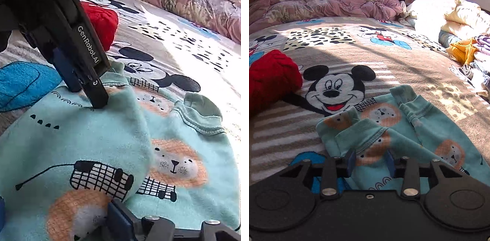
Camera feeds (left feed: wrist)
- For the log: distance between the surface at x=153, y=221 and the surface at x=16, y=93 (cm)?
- My estimate is 22.1 centimetres.
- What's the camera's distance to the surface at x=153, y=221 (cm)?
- Looks like 9.6 centimetres.
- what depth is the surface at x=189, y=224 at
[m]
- Approximately 0.172 metres.
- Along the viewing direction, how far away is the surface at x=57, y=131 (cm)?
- 20.2 centimetres from the camera.
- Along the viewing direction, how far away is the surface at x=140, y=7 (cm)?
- Maybe 103.6 centimetres.
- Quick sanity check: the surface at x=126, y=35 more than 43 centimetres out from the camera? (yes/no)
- Yes
